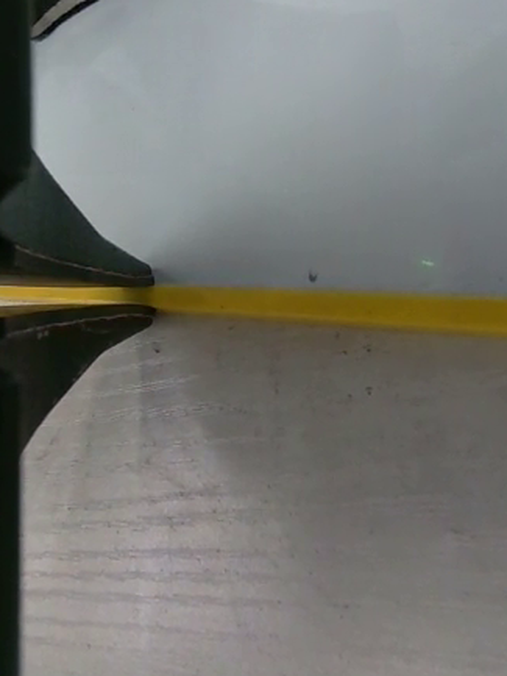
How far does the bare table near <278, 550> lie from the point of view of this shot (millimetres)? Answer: 112 millimetres
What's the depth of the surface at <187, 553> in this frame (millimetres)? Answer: 124 millimetres
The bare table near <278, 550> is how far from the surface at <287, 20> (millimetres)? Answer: 120 millimetres
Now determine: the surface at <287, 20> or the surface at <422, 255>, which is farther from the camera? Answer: The surface at <287, 20>
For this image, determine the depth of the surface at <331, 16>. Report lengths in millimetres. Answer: 137 millimetres
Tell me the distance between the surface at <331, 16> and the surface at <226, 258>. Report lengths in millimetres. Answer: 61 millimetres
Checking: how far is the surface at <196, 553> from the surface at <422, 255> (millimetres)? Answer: 72 millimetres
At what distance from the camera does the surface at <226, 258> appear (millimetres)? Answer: 138 millimetres
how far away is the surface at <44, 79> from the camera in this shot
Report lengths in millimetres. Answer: 216 millimetres
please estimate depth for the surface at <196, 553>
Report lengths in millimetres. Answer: 123 millimetres
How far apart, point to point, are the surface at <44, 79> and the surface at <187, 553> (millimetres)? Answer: 179 millimetres
